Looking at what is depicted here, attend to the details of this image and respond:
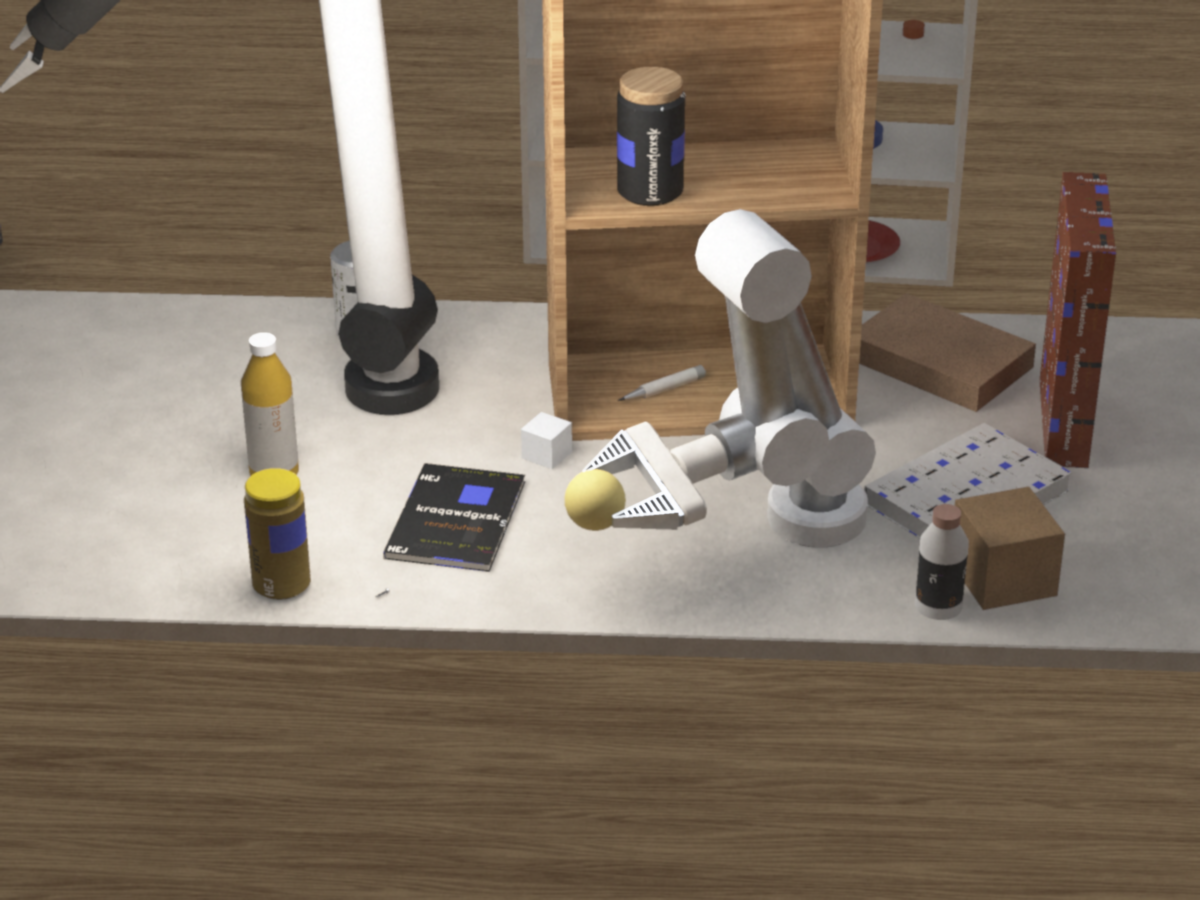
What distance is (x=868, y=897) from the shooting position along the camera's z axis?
11.648 feet

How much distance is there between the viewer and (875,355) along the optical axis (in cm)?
318.7

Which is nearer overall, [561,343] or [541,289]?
[561,343]

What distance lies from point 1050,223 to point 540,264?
1041 millimetres

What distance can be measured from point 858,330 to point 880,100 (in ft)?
8.792

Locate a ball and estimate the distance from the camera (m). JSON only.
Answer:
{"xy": [594, 499], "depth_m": 2.722}

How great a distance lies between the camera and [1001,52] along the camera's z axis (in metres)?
5.798

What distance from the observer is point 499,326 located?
3.290 metres

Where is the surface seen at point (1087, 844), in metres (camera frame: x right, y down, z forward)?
(0.698, 0.565, 3.638)

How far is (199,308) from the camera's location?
3329 mm

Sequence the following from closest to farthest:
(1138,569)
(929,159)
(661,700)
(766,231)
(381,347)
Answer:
(766,231), (1138,569), (381,347), (661,700), (929,159)

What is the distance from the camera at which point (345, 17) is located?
9.357 feet

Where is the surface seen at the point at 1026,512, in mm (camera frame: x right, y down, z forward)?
(470, 69, 2797)

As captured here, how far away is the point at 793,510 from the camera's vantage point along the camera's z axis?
9.482ft

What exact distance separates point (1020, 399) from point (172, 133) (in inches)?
110.67

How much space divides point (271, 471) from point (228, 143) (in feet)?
9.127

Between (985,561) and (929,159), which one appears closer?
(985,561)

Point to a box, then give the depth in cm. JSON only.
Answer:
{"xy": [1076, 318], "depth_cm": 290.5}

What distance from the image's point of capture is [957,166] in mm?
4786
